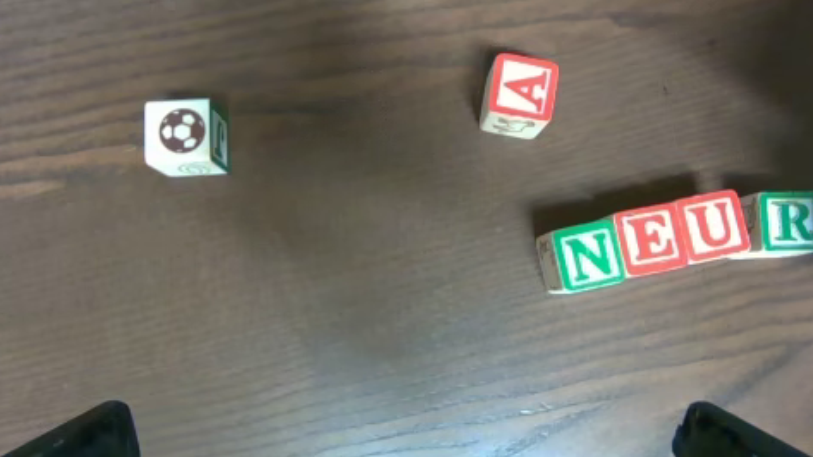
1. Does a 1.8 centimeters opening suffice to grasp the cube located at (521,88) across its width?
no
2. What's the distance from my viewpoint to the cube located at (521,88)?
26.0 centimeters
